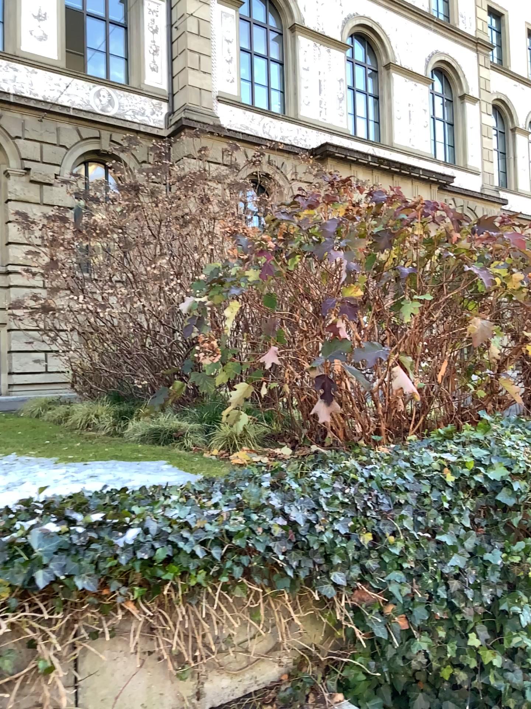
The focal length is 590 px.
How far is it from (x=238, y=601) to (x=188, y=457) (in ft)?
7.68

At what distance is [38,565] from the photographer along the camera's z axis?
1.51 metres

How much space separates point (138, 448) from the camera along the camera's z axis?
4594mm

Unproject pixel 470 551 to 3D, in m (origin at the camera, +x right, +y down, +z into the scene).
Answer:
(0.78, 0.77, 2.22)

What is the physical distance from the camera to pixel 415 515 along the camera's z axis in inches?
86.2

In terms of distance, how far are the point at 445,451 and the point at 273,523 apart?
1.08 meters

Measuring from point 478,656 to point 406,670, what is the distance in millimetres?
308

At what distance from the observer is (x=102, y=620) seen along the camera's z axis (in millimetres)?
1576

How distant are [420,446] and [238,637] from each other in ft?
4.21

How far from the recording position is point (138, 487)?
222cm

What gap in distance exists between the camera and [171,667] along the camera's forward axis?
172cm

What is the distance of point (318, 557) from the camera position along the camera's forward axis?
6.35 ft

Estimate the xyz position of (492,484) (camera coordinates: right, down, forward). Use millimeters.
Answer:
(970, 586, 2500)

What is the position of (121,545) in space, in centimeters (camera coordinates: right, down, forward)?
(-39, 55, 162)

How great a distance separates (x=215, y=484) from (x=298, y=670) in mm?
685

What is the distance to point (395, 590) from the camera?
1.98m

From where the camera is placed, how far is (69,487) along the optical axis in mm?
2271
